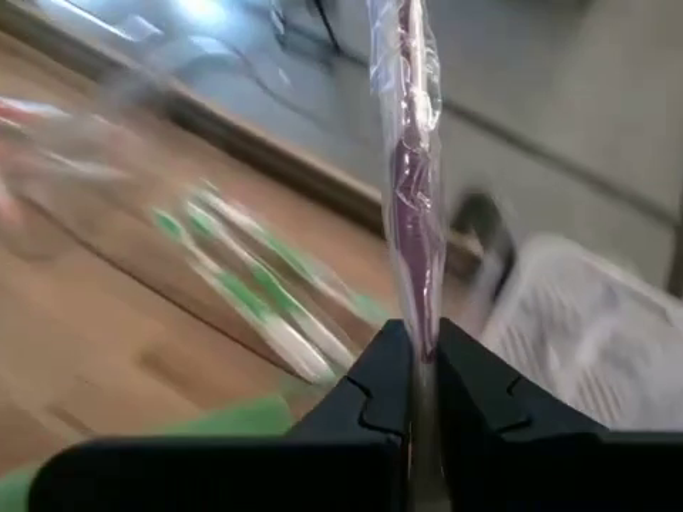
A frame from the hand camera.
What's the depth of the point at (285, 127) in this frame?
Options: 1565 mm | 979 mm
1565 mm
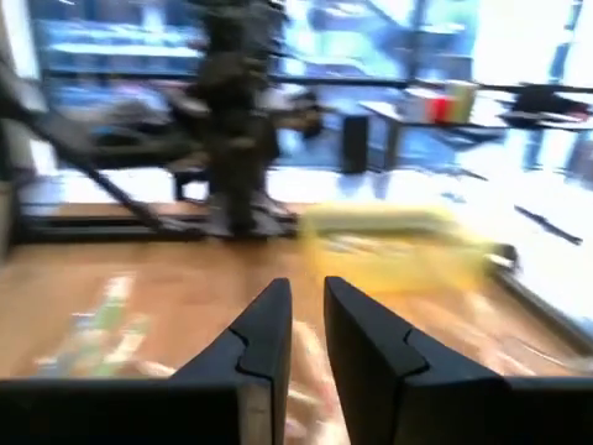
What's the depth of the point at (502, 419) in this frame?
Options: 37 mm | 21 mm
37 mm
